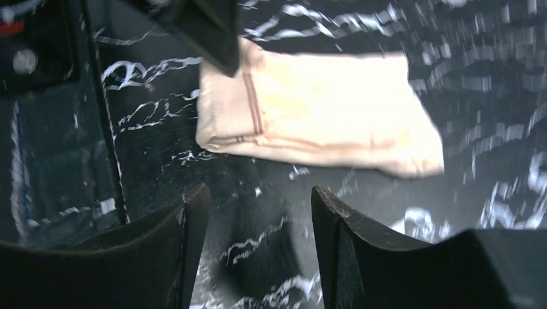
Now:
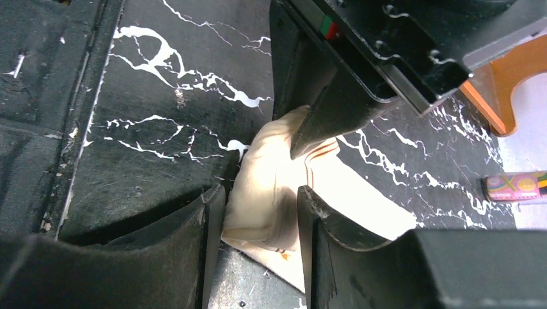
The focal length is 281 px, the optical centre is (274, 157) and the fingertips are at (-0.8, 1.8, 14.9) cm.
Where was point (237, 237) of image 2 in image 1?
[210, 143]
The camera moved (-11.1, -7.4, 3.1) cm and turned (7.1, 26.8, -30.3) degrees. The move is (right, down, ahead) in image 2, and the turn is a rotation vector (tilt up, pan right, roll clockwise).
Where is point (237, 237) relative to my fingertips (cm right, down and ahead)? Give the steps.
Match in image 1: (210, 143)
Lens distortion: small
Without the rotation = (210, 143) rotated by (-7.1, -26.8, 30.3) degrees = (62, 100)
Parallax in x = 62 − 237 = -175 px
Pixels from centre = 62 − 274 = -212 px
Depth = (focal length × move right − pixels from centre × move ahead) / parallax = (281 × (-11.1) − (-212) × 3.1) / (-175) = (-3119.1 − (-657.2)) / (-175) = -2461.9 / (-175) = 14.1 cm
Right of the camera = (x − centre x) × depth / focal length = (237 − 274) × 14.1 / 281 = -1.9 cm
Down from the camera = (y − centre y) × depth / focal length = (237 − 157) × 14.1 / 281 = 4.0 cm
From the fingertips = (right, down, depth) − fingertips = (-1.9, 4.0, 14.1) − (-0.8, 1.8, 14.9) = (-1.1, 2.2, -0.8) cm
Would the fingertips close on that exact spot? yes
